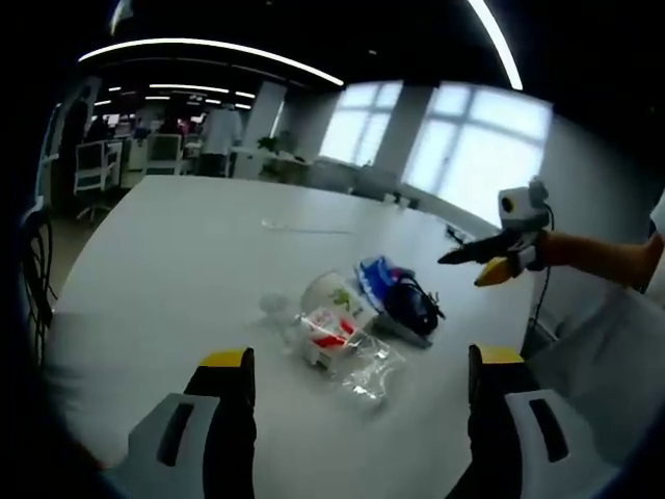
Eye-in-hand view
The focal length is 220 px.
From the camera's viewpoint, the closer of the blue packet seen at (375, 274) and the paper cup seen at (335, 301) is the paper cup.
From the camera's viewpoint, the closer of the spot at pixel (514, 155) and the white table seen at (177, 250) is the white table seen at (177, 250).
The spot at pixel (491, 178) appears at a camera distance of 206.7cm.
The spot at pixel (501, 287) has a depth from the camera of 71.5cm.
